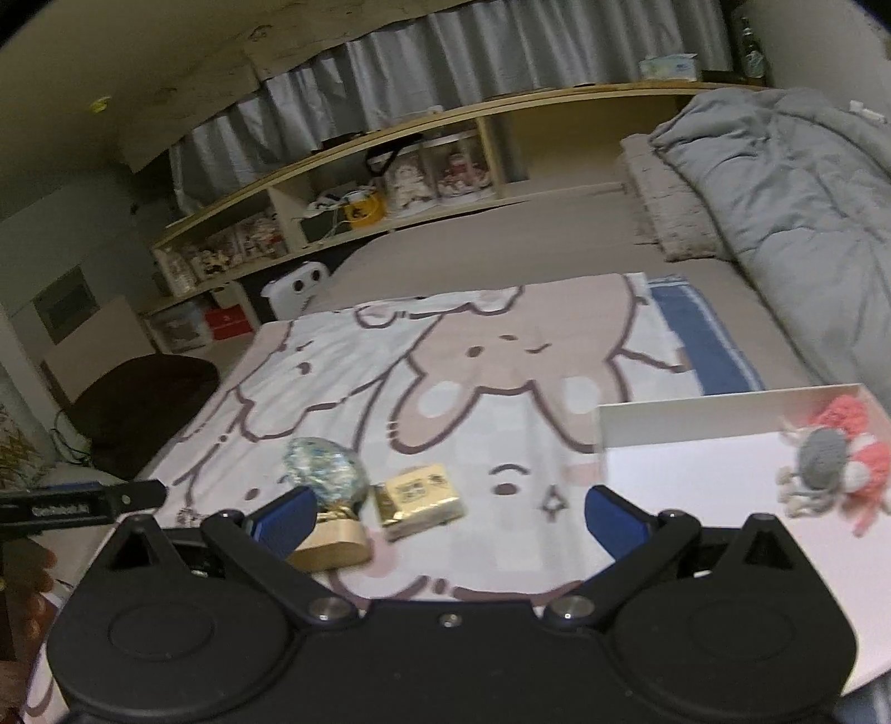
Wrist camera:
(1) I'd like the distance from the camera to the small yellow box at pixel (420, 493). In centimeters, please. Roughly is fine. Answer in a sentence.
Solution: The estimated depth of the small yellow box at pixel (420, 493) from the camera is 36 cm.
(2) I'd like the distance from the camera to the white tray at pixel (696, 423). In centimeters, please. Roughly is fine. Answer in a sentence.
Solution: The estimated depth of the white tray at pixel (696, 423) from the camera is 33 cm.
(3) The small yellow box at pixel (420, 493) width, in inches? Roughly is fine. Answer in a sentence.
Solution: From the image, the width of the small yellow box at pixel (420, 493) is estimated at 3 in.
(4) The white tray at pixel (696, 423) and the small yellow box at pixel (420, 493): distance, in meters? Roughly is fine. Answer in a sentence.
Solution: The segment joining the white tray at pixel (696, 423) and the small yellow box at pixel (420, 493) has a length of 0.26 m.
